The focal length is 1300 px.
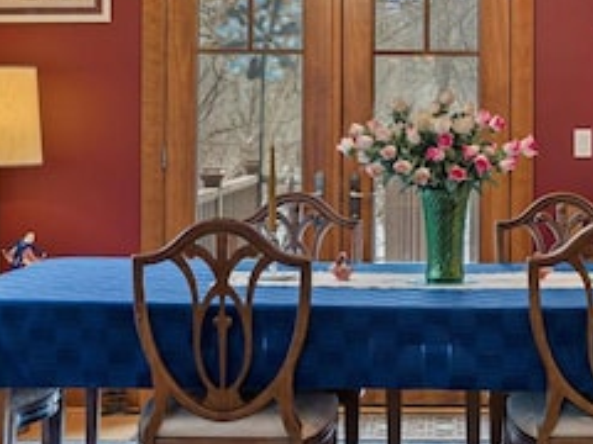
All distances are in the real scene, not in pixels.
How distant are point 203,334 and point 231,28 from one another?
256 centimetres

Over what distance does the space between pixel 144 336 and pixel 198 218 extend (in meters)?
2.45

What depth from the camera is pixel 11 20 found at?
19.3ft

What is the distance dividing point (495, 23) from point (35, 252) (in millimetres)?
2244

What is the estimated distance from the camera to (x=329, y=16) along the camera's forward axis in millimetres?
5699

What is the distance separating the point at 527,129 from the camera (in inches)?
223

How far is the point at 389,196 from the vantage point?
574cm

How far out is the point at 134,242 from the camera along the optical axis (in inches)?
233

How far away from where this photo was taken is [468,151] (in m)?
3.73

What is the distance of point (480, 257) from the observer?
226 inches

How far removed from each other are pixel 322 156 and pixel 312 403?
7.41 feet

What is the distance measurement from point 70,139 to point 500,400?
2.63 meters

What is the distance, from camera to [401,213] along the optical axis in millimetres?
5717

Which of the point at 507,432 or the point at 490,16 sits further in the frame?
the point at 490,16

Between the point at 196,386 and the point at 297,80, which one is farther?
the point at 297,80

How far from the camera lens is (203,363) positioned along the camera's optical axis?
3477 mm

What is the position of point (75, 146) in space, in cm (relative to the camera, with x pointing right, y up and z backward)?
(-97, 34, -591)

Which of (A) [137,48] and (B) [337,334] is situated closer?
(B) [337,334]

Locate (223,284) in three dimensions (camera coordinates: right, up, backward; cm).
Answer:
(-18, -16, -338)

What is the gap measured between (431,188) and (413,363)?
581 millimetres

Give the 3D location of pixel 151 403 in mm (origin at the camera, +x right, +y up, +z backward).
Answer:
(-373, -472, -3546)
